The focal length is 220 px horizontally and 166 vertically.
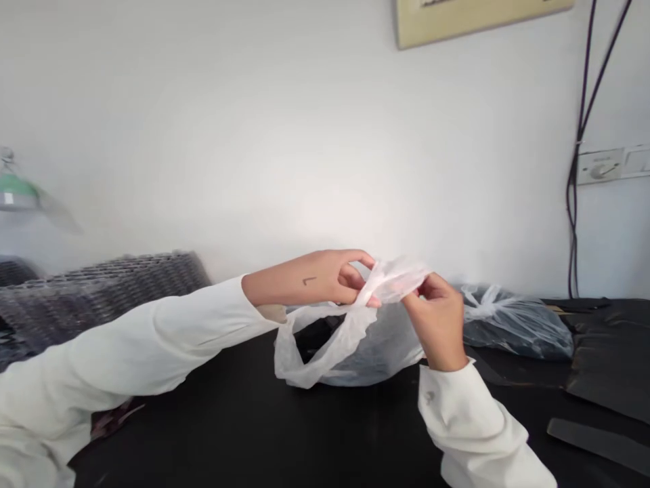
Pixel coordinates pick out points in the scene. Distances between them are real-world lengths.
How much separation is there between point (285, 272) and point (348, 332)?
0.142m

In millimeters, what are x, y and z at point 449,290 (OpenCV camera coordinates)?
(141, 70, 234)

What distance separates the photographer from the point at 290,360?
0.330m

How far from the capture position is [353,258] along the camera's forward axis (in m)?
0.233

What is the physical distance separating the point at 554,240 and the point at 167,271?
3.602 ft

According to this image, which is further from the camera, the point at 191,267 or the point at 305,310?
the point at 191,267

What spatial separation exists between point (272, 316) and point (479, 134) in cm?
66.8

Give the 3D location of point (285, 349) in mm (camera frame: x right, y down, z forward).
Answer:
(-59, 216, 336)

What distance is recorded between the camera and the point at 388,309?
31.8 centimetres

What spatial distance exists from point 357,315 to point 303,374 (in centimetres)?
14.9

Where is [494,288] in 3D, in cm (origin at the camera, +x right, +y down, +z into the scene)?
(43.5, 15.2, 52.2)

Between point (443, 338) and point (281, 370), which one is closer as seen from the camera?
point (443, 338)

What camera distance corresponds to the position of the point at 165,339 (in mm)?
185

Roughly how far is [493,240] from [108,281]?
100.0 centimetres

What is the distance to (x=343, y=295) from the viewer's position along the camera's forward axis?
0.686 ft

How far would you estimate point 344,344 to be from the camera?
0.272 metres

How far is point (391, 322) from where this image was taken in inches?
12.65

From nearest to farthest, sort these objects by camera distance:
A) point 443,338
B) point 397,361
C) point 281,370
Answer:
1. point 443,338
2. point 281,370
3. point 397,361

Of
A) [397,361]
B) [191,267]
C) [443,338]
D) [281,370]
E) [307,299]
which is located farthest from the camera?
[191,267]

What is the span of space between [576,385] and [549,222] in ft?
1.522

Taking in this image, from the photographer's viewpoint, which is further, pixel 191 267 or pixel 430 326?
pixel 191 267

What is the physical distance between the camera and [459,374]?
21.0 cm

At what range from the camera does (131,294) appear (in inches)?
22.97
